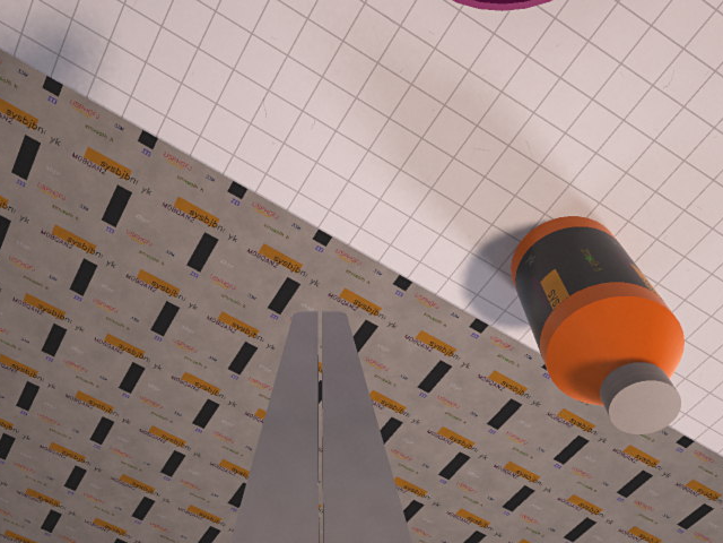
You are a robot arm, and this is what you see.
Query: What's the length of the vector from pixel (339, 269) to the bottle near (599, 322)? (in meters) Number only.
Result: 1.08
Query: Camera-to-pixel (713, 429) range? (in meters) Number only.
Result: 0.47
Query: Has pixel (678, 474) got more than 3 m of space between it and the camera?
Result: no
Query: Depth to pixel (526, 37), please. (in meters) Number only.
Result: 0.35
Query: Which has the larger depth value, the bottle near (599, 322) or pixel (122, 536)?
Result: pixel (122, 536)
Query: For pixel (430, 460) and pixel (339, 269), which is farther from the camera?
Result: pixel (430, 460)
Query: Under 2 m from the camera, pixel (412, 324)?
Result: yes
